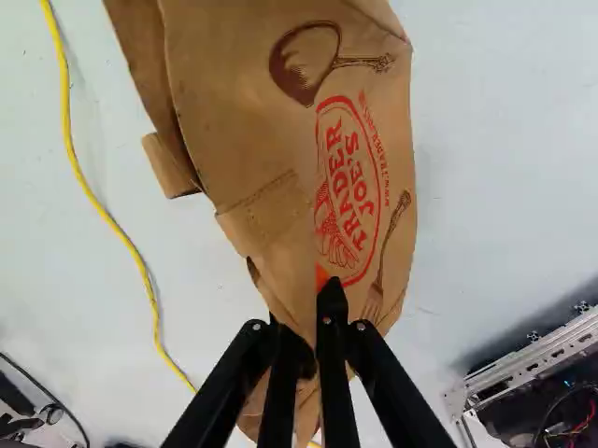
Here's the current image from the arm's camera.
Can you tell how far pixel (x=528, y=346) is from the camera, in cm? Approx. 41.7 cm
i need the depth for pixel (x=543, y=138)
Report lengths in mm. Approx. 302 mm
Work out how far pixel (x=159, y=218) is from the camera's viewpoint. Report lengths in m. Approx. 0.407 m
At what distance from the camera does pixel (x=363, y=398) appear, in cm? Approx. 58.4 cm
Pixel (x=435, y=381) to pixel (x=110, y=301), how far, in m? Approx. 0.795 m
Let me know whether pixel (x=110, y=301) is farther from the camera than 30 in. No
